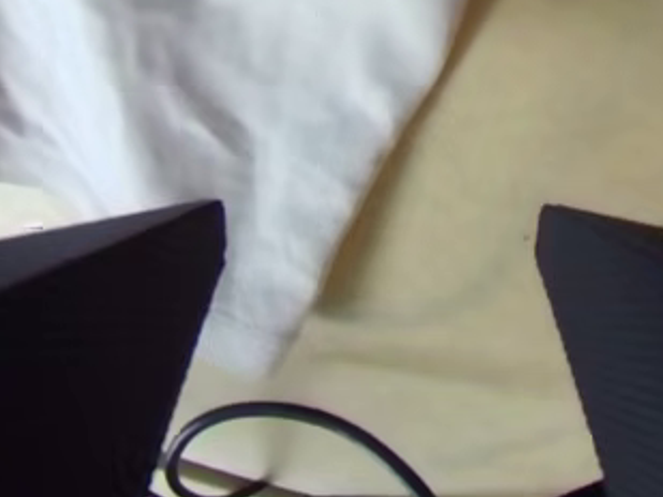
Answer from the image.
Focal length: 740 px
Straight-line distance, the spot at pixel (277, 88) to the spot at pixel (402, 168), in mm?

30 mm.

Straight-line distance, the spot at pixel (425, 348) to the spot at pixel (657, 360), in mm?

117 mm.

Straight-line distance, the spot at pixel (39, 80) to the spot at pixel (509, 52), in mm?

119 mm.

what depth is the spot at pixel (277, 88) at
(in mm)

146 mm.

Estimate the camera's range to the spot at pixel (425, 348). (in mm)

189 mm.

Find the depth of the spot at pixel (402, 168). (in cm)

14.9 cm.

